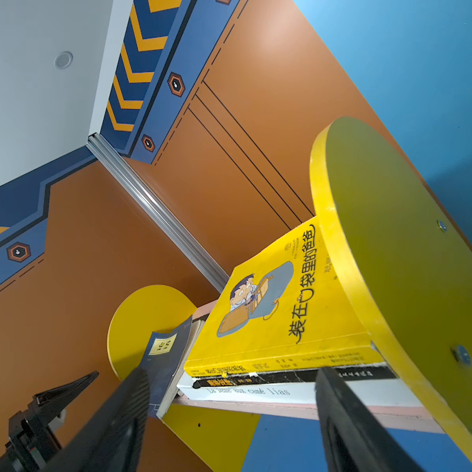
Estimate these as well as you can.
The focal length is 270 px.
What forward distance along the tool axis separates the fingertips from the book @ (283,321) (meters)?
0.089 meters
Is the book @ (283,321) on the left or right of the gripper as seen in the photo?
right
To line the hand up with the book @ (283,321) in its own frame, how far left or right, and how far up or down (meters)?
right: 0.042 meters; down: 0.063 meters
